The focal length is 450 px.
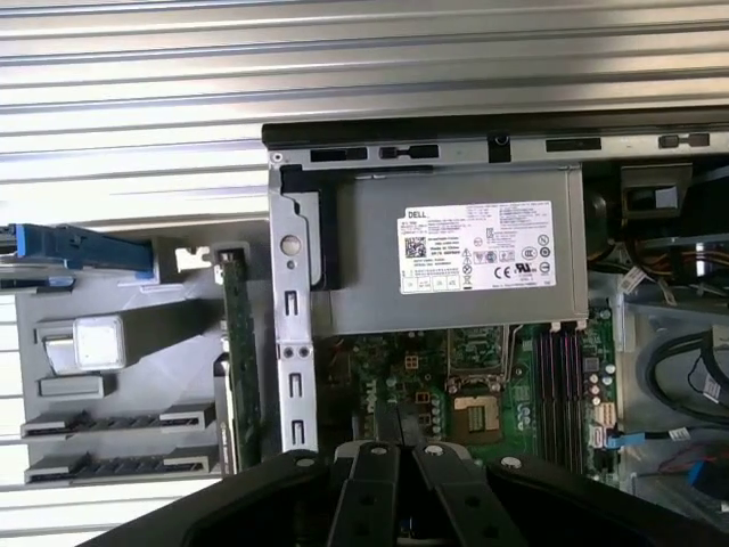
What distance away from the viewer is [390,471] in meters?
0.103

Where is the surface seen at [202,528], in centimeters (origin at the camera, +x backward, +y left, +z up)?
(-8.1, 3.0, -4.5)

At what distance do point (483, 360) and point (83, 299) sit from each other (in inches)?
13.14

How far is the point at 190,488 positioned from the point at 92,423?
0.097 m

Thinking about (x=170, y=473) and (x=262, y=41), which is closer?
(x=170, y=473)

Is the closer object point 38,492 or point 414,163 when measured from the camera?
point 414,163

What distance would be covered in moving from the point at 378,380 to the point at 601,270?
0.665 ft

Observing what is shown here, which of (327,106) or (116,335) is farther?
(327,106)

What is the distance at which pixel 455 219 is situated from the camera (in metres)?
0.224

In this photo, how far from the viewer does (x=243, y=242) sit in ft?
1.125

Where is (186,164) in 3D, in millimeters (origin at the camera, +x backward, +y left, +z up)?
(-377, 151, 95)

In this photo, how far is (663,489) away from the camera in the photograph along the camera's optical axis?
1.205 feet

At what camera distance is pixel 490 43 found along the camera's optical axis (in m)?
0.372

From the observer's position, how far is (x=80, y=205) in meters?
0.377

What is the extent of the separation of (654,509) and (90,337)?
0.250 meters

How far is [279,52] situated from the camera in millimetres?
375

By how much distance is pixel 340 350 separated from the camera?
0.350m

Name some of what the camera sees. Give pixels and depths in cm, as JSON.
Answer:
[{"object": "metal bracket", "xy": [296, 325], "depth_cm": 20.9}, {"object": "grey holder", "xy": [73, 388], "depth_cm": 36.5}]
